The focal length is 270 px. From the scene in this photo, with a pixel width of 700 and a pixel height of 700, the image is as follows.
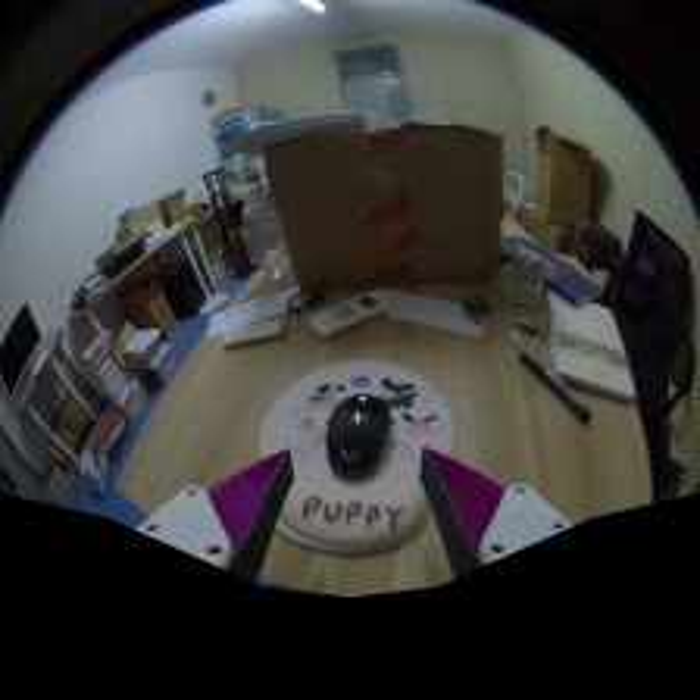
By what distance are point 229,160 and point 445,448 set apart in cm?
380.2

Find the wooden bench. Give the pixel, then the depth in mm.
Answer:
[220,392], 393 mm

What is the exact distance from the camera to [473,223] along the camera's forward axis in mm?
424

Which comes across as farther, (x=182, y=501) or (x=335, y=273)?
(x=335, y=273)

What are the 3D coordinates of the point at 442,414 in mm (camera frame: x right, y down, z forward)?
(110, 77, 308)

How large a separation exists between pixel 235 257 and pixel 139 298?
3.938 feet

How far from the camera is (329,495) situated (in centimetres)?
24.0

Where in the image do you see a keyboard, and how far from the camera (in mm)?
[348, 314], 461 mm

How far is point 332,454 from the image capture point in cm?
26.6

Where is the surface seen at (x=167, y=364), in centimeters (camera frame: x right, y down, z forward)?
(-120.4, 9.7, 150.1)

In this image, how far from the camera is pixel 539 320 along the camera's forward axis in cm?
40.3

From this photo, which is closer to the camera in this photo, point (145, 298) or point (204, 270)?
point (145, 298)

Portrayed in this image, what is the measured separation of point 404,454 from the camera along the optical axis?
10.96 inches

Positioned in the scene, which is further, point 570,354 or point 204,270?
point 204,270

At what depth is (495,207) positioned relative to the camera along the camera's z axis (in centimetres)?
39.7

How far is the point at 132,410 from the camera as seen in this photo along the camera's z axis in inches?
51.77

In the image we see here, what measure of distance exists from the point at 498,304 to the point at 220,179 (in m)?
2.68

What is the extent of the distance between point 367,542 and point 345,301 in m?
0.42

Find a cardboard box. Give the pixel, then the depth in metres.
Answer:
(382, 210), 0.429 metres

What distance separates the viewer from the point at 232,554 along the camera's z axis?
6.2 centimetres
